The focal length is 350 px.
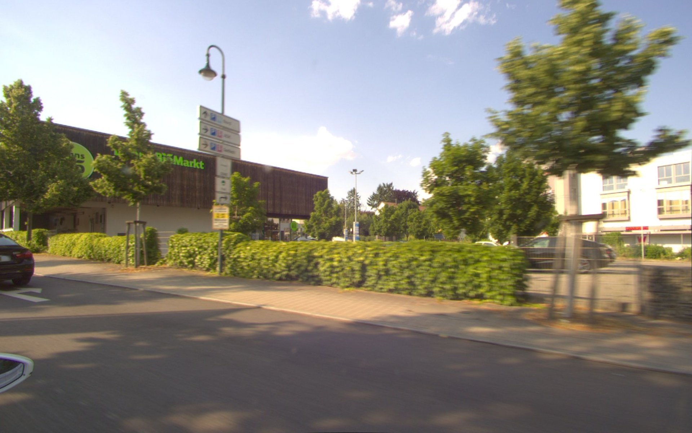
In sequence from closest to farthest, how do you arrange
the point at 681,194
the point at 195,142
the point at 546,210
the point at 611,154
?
the point at 611,154 → the point at 195,142 → the point at 546,210 → the point at 681,194

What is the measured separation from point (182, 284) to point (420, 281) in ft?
20.0

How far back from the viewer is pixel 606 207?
5186 centimetres

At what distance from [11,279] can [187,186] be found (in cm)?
2740

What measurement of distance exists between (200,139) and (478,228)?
1086 centimetres

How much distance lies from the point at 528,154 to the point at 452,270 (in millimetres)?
2562

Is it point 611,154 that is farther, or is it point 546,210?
point 546,210

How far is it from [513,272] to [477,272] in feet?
2.11

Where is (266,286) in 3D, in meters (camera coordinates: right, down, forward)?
(-2.02, 1.54, 8.99)

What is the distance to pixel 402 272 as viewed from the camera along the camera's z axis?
7691 millimetres

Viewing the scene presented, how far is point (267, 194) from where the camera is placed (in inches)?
1650

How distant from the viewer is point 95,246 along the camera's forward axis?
49.4 feet

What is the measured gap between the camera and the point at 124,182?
11485mm

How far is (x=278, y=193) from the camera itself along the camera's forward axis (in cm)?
4326

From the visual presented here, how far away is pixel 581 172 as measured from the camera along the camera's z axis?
5.20 meters

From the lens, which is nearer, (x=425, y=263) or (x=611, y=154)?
(x=611, y=154)

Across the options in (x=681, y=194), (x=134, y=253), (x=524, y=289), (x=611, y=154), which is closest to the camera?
(x=611, y=154)

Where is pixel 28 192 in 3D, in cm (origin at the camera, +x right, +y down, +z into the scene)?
(-1669, -155, 1857)

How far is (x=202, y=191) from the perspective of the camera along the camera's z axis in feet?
117

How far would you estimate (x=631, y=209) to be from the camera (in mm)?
48788

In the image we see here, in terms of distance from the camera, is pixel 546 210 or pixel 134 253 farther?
pixel 546 210

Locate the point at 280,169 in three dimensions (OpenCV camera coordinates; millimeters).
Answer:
(-8080, -6343, 43631)

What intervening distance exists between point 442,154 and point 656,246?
124ft
